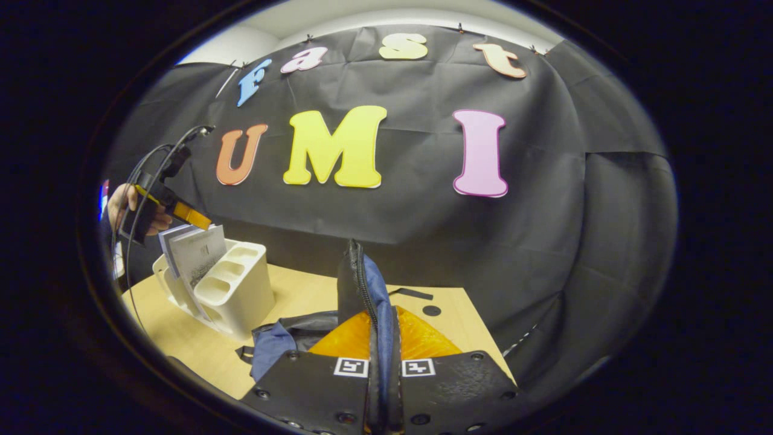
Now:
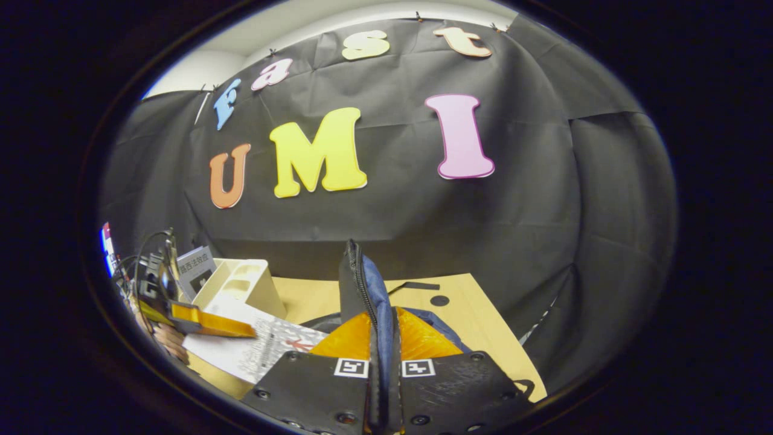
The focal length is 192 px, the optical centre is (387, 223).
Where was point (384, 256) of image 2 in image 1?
[384, 259]
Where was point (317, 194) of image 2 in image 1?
[328, 187]
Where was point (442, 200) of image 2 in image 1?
[451, 213]
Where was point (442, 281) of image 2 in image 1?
[436, 292]
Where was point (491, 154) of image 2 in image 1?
[506, 176]
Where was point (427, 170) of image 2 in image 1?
[442, 182]
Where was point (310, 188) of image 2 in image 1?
[321, 180]
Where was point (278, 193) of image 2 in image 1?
[286, 179]
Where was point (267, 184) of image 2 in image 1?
[278, 168]
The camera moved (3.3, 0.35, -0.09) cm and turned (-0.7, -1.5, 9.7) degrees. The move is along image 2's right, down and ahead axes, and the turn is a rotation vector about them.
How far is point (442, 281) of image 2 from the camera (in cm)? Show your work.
In image 1: (436, 292)
Lens distortion: too large to triangulate
Depth: about 61.5 cm
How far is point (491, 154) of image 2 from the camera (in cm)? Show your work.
In image 1: (506, 176)
Lens distortion: too large to triangulate
Depth: about 47.0 cm
